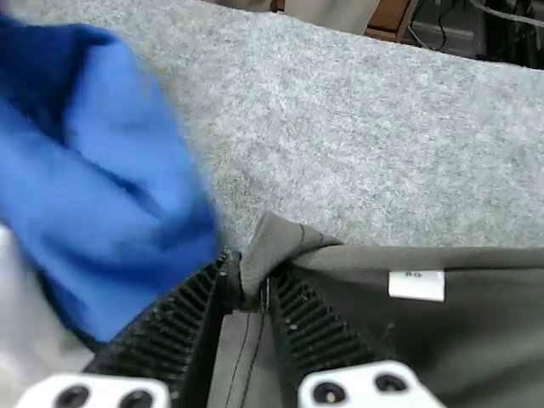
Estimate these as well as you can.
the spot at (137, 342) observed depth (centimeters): 8.8
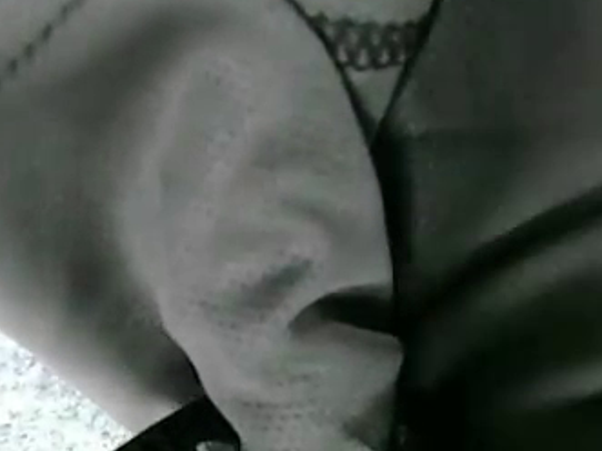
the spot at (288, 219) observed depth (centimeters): 10.2
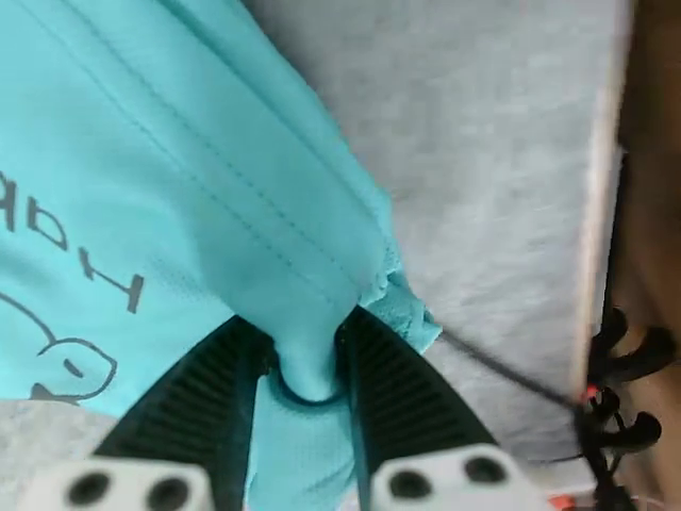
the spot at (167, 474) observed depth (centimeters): 7.4
